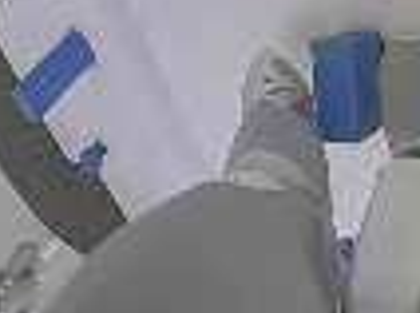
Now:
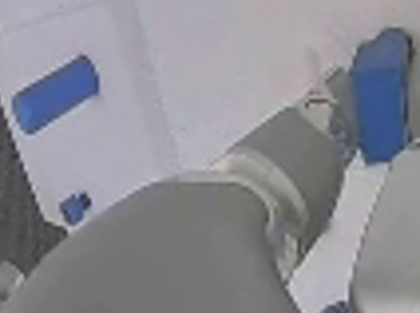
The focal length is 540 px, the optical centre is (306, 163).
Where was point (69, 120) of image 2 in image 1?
[73, 91]
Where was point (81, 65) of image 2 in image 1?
[74, 40]
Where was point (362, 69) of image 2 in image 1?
[330, 87]
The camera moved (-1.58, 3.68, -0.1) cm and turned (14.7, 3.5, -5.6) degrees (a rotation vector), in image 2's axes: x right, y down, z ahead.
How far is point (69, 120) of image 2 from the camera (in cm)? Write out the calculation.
Match in image 1: (73, 91)
Lens distortion: too large to triangulate
Depth by eye ≈ 25.4 cm
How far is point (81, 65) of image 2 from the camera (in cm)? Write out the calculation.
Match in image 1: (74, 40)
Lens distortion: too large to triangulate
Depth by eye ≈ 21.8 cm
